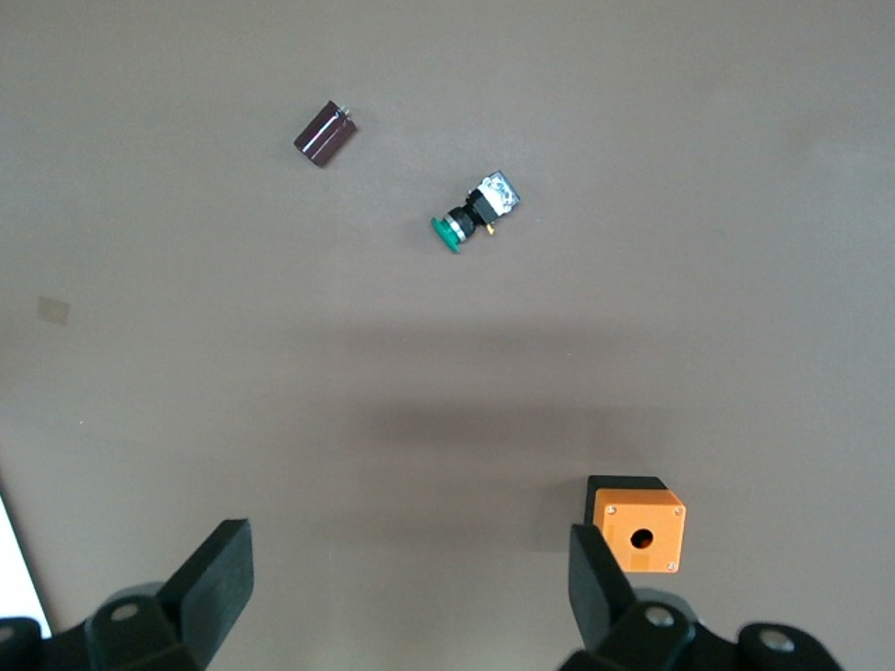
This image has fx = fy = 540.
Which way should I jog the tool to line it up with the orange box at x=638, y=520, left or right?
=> Right.
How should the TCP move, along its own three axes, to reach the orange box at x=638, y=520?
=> Right by 7.5 in / down by 6.0 in / forward by 13.0 in.
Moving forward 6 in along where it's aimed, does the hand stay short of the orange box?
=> Yes.
